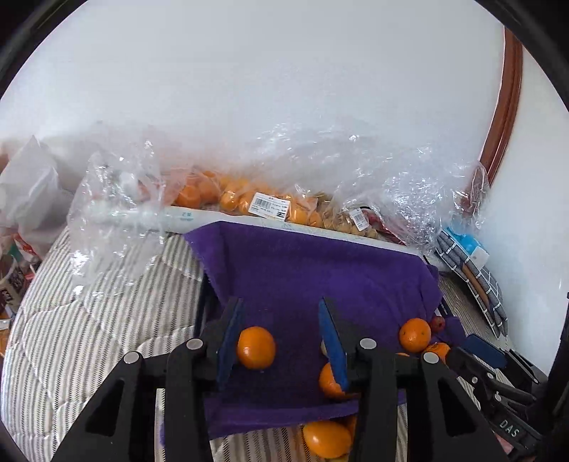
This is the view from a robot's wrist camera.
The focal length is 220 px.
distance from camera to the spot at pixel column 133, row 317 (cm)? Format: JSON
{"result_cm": 16.7}
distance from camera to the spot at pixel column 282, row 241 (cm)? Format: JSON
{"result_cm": 26.8}
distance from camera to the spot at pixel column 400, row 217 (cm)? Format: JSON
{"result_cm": 35.6}
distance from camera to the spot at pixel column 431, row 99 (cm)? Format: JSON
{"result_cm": 31.0}
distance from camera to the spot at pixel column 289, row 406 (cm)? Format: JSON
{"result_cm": 14.4}
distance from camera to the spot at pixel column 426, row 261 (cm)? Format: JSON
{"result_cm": 34.6}
